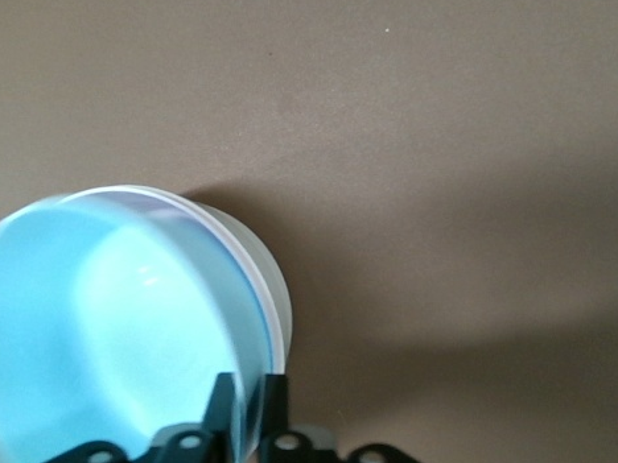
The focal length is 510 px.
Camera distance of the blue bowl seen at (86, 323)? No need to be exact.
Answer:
21 centimeters.
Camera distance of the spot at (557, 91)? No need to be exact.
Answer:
19 centimeters.
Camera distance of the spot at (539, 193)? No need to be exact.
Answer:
19 centimeters.
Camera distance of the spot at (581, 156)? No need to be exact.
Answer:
19 centimeters.
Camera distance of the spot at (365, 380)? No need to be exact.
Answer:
22 centimeters.
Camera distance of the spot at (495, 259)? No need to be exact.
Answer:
20 centimeters.
